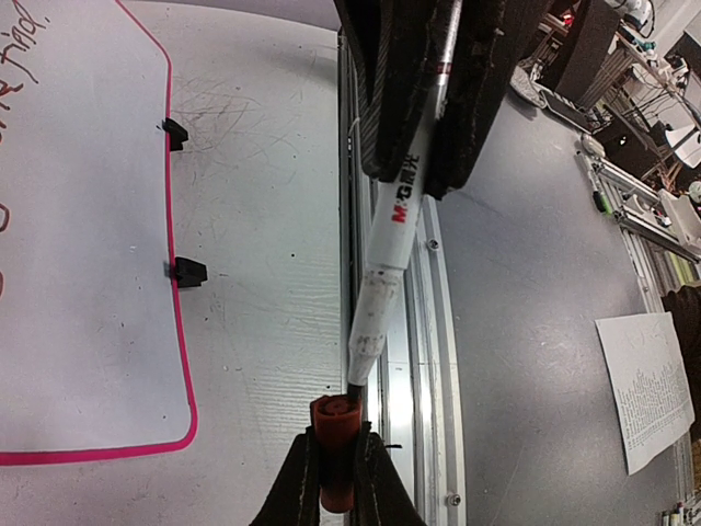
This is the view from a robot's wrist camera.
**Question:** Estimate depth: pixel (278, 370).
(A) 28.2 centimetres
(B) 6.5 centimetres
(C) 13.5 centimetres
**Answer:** A

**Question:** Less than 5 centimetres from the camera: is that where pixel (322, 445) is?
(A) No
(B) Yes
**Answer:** A

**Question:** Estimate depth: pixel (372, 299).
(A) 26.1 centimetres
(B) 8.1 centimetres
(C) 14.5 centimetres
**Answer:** B

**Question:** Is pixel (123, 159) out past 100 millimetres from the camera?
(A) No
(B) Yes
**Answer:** B

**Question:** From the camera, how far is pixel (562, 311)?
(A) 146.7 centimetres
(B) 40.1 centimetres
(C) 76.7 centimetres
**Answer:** B

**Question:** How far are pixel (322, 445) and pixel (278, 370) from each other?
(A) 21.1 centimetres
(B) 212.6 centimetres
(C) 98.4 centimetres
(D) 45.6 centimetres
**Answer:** A

